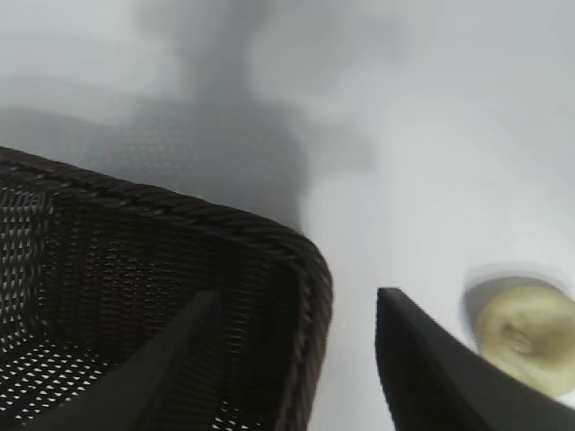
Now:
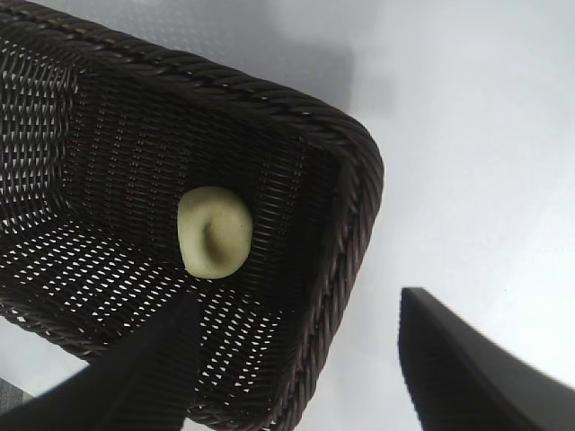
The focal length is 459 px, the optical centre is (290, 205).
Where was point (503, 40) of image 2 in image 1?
[437, 143]
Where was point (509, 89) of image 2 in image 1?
[449, 185]
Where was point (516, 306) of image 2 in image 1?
hidden
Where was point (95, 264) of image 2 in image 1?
[70, 384]
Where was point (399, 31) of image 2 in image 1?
[344, 140]
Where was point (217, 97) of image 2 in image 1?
[176, 222]
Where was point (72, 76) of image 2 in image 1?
[47, 199]
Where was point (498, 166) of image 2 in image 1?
[449, 255]
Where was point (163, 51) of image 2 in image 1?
[126, 185]
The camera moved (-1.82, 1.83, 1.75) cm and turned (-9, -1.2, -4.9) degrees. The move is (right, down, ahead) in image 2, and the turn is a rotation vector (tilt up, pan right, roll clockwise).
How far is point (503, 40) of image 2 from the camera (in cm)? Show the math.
In image 1: (437, 143)
Lens distortion: small
Corrected for the turn = (437, 143) rotated by (9, 1.2, 4.9) degrees = (461, 81)
Disparity in x = 461 - 503 = -42 px
Pixels from centre = 461 - 290 = 171 px
Depth = (focal length * move right - pixels from centre * move ahead) / disparity = (459 * (-1.82) - 171 * 1.75) / (-42) = (-835.38 - 299.25) / (-42) = -1134.63 / (-42) = 27.0 cm
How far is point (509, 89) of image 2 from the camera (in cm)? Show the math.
In image 1: (449, 185)
Lens distortion: small
Corrected for the turn = (449, 185) rotated by (9, 1.2, 4.9) degrees = (467, 126)
Disparity in x = 467 - 509 = -42 px
Pixels from centre = 467 - 290 = 177 px
Depth = (focal length * move right - pixels from centre * move ahead) / disparity = (459 * (-1.82) - 177 * 1.75) / (-42) = (-835.38 - 309.75) / (-42) = -1145.13 / (-42) = 27.3 cm
